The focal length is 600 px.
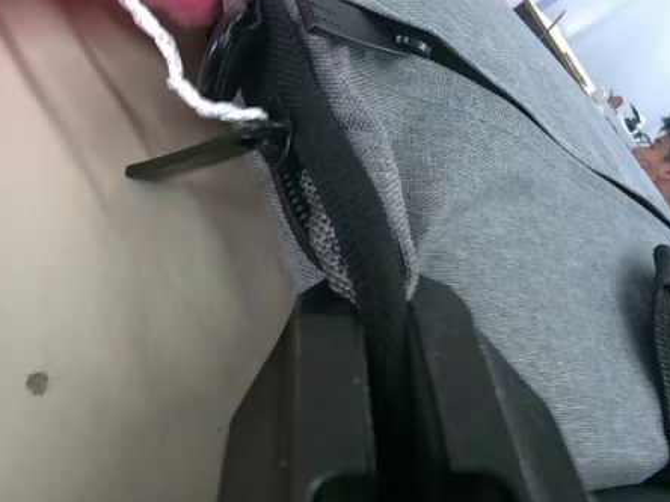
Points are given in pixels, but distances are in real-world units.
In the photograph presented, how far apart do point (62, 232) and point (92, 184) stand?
0.47 inches

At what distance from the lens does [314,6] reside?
10.8 cm

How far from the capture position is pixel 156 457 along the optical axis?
0.288ft

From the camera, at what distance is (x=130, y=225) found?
10.4cm

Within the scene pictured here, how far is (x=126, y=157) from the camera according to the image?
0.111 metres

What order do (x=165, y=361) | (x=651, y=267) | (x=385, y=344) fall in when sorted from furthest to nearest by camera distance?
1. (x=651, y=267)
2. (x=165, y=361)
3. (x=385, y=344)

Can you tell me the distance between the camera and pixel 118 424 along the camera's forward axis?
86 mm

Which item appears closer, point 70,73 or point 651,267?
point 70,73

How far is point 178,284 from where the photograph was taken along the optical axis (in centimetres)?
10.6

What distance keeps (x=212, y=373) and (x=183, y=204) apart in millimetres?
34

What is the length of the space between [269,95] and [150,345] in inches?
1.78

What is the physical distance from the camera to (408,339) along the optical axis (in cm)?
7.3

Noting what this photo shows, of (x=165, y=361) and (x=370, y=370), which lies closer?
(x=370, y=370)

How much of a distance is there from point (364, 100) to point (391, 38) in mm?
22

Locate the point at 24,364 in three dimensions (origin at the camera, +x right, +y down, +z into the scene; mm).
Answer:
(-43, 16, 82)

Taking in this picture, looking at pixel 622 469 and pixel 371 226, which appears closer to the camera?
pixel 371 226

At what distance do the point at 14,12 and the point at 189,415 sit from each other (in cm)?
8.0

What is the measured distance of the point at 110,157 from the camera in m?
0.109

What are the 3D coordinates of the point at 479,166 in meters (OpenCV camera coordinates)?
(0.029, -0.017, 0.120)

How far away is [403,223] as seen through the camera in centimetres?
8.5

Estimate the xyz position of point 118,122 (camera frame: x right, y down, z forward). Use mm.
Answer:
(-42, -25, 113)

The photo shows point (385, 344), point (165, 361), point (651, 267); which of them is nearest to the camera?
point (385, 344)
